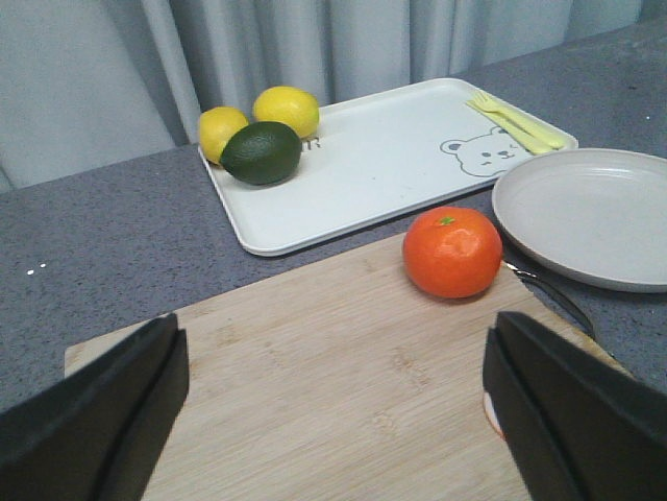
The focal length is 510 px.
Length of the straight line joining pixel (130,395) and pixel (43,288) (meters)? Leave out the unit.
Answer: 0.428
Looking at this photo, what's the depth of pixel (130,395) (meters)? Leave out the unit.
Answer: 0.086
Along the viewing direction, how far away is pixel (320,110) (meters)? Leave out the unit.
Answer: 0.679
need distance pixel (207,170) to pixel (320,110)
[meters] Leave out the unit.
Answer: 0.188
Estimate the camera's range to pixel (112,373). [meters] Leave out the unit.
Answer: 0.081
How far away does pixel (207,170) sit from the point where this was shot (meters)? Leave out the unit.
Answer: 0.570
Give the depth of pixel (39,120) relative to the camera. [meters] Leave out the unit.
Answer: 0.571
